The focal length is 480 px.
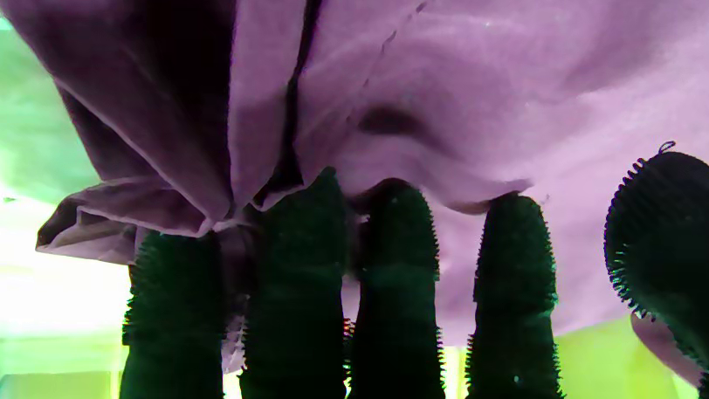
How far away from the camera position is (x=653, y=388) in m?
0.30

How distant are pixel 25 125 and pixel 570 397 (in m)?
0.40

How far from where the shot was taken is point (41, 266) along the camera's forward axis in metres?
0.18

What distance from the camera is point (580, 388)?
35.4 cm

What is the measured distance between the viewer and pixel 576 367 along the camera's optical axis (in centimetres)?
35.9

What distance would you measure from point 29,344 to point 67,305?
0.362 feet

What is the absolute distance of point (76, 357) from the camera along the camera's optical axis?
374mm

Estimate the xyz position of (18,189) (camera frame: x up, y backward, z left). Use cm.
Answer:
(0.2, -12.5, 8.3)

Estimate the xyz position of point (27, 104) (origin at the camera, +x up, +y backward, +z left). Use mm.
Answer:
(17, -96, 61)

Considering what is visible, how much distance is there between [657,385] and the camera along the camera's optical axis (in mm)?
296

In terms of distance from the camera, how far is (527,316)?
0.330 feet

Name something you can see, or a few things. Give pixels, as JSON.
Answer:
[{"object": "shorts", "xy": [538, 42]}]

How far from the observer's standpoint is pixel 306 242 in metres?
0.09
